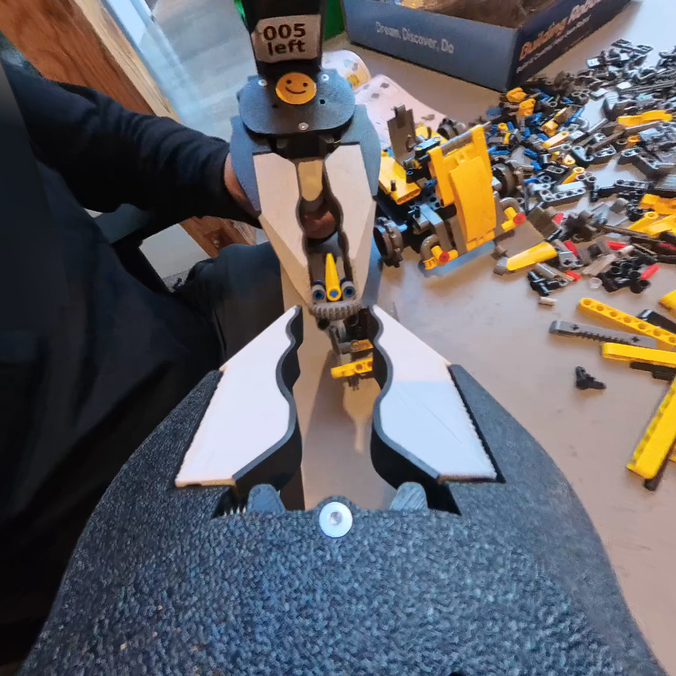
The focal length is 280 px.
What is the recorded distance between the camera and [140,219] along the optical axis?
0.431 meters

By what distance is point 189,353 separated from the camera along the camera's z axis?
1.064ft

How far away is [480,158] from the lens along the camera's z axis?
19.8 cm

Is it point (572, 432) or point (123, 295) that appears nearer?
point (572, 432)

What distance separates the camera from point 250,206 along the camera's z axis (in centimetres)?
27.3

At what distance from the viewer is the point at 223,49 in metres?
2.607

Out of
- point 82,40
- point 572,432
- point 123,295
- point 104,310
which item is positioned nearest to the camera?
point 572,432

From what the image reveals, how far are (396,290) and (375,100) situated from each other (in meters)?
0.289

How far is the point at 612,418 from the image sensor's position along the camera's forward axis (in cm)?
17.4

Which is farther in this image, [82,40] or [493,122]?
[82,40]

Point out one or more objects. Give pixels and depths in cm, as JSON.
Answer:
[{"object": "half-built yellow vehicle", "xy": [457, 194], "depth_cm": 20.1}]

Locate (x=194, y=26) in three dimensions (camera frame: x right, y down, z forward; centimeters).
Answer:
(-156.3, -338.1, 308.2)

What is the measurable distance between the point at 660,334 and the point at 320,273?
249 millimetres

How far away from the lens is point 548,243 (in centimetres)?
22.7

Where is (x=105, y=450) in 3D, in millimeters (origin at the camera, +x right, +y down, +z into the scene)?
(-196, 94, 239)

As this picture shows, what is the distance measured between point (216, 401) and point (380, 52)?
1.952 feet

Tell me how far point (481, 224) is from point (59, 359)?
0.347 m

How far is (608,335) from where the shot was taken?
7.38 inches
